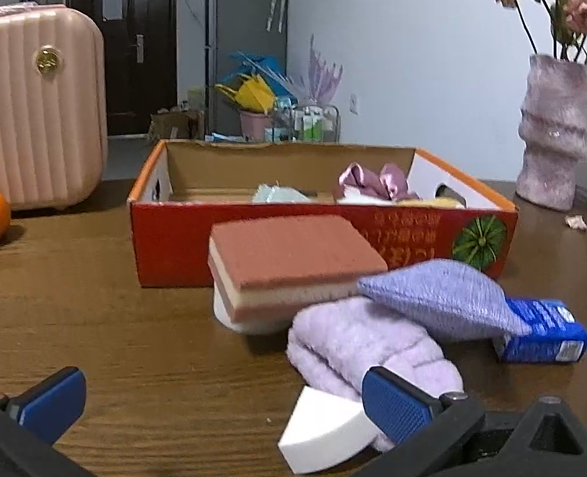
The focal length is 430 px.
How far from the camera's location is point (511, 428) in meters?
0.084

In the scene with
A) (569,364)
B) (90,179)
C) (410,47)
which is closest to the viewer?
(569,364)

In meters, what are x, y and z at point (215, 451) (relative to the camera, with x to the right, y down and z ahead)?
(-0.035, 0.102, 0.189)

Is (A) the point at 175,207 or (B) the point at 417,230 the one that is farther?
(B) the point at 417,230

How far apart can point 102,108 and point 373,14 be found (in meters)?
1.460

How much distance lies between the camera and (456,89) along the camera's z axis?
1.171m

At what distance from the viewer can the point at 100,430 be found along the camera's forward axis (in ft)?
0.621

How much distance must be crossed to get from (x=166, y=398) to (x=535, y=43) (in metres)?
1.022

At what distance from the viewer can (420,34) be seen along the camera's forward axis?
1.306m

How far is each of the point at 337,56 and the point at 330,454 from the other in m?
2.107

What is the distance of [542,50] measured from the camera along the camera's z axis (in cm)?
79.7

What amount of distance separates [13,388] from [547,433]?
256 millimetres

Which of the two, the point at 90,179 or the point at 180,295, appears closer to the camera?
the point at 180,295

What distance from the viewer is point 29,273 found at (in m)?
0.322

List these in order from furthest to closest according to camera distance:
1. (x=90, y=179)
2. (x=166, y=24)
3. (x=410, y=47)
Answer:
(x=166, y=24) → (x=410, y=47) → (x=90, y=179)

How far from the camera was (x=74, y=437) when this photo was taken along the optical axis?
18.1cm

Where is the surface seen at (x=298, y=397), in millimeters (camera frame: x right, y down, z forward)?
(4, 87, 231)

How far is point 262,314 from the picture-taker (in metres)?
0.236

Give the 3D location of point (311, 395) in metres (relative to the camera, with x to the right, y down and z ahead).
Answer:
(0.010, 0.077, 0.206)

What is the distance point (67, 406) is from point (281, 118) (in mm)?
2145

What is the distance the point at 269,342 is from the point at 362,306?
7.2 centimetres

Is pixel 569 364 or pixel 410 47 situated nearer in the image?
pixel 569 364

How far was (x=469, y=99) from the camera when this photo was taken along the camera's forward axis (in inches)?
44.13
